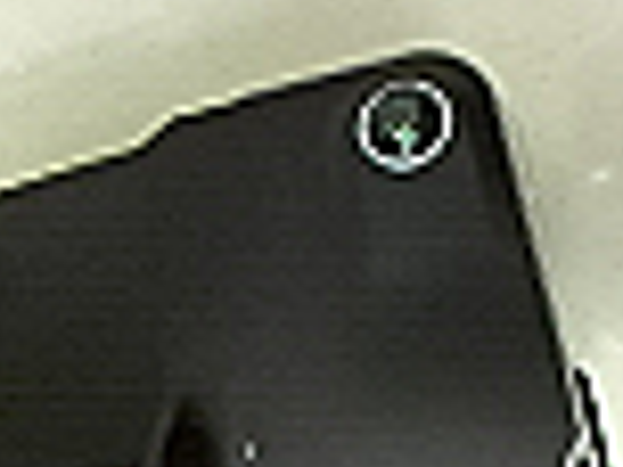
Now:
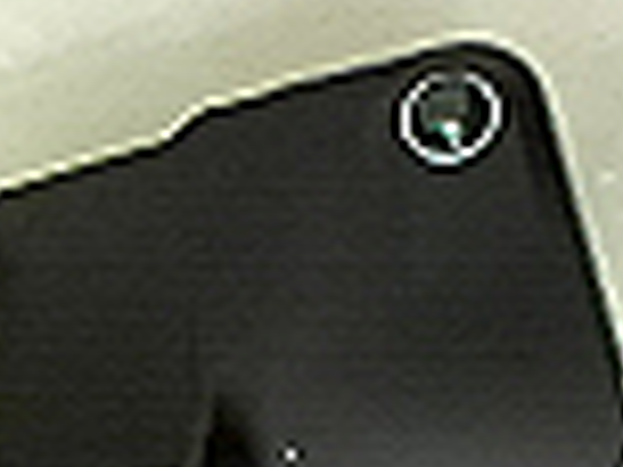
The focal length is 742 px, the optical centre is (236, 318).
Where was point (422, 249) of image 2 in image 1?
[377, 254]
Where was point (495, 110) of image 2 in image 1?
[446, 118]
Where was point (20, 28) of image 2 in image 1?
[12, 34]
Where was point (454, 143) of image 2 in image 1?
[406, 151]
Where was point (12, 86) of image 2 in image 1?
[4, 90]
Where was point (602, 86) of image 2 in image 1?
[578, 87]
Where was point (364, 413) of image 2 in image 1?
[320, 413]
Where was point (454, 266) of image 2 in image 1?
[408, 269]
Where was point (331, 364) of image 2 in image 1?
[289, 365]
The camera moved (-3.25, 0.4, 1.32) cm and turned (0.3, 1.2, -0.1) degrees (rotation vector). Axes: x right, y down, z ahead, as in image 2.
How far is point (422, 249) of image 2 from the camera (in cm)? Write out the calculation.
In image 1: (377, 254)
Lens distortion: small
Corrected for the turn = (377, 254) rotated by (-0.3, -1.2, 0.1) degrees = (361, 258)
Disparity in x = 361 - 422 = -61 px
Pixels from centre = 361 - 236 = 125 px
Depth = (focal length * move right - pixels from centre * move ahead) / disparity = (742 * (-3.25) - 125 * 1.32) / (-61) = (-2411.5 - 165) / (-61) = -2576.5 / (-61) = 42.2 cm
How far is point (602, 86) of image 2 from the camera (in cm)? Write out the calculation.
In image 1: (578, 87)
Lens distortion: small
Corrected for the turn = (578, 87) rotated by (-0.3, -1.2, 0.1) degrees = (559, 94)
Disparity in x = 559 - 602 = -43 px
Pixels from centre = 559 - 236 = 323 px
Depth = (focal length * move right - pixels from centre * move ahead) / disparity = (742 * (-3.25) - 323 * 1.32) / (-43) = (-2411.5 - 426.36) / (-43) = -2837.86 / (-43) = 66.0 cm
